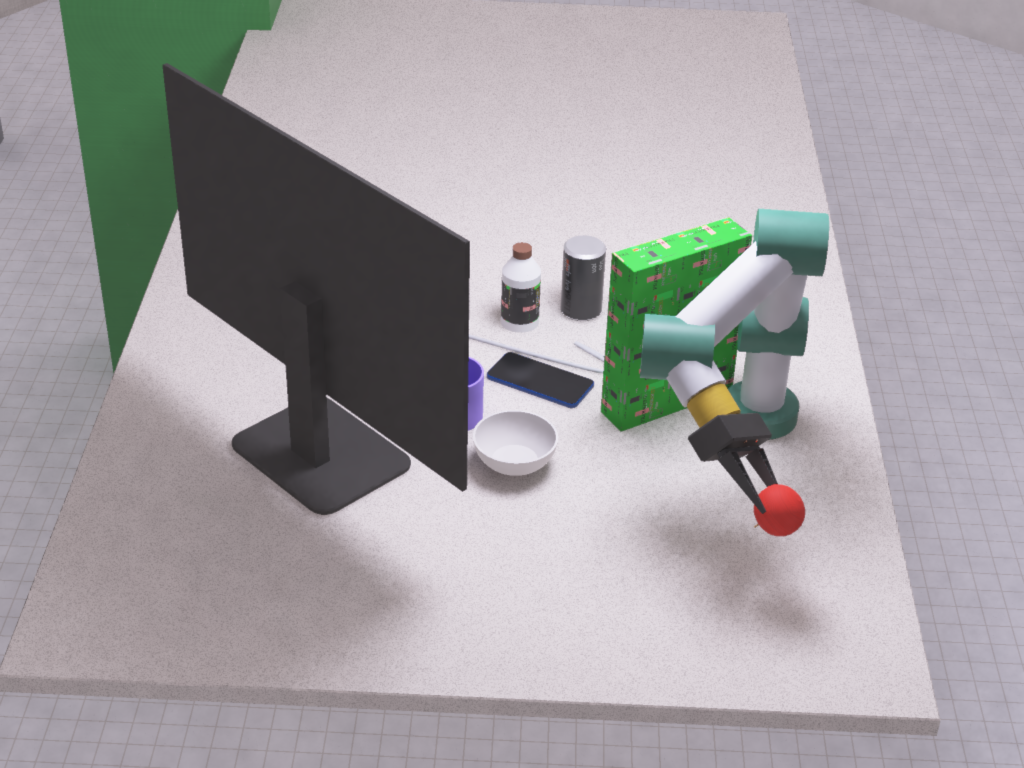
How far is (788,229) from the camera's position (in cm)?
214.3

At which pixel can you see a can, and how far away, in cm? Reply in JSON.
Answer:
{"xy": [583, 277], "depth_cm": 257.3}

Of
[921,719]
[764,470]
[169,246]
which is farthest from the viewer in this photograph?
[169,246]

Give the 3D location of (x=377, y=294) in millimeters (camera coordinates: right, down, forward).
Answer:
(-165, -110, 2059)

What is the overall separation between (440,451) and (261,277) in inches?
14.59

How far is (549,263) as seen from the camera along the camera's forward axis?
2.758 m

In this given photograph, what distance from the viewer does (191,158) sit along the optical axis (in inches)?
89.14

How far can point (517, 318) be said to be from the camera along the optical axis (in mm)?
2581

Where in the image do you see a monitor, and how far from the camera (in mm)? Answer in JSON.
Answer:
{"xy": [324, 301], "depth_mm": 2160}

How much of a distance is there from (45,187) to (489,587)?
2990mm

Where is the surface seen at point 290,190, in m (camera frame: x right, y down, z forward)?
(-0.279, -0.244, 2.110)

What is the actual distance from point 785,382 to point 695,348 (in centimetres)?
30.2

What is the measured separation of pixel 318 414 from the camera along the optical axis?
7.411 feet

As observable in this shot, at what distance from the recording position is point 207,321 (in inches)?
102.38

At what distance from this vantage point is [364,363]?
2149mm

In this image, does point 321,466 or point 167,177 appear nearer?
point 321,466

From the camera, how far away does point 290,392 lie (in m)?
2.271

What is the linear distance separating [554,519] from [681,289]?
0.363 metres

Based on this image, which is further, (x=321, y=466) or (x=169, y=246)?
(x=169, y=246)
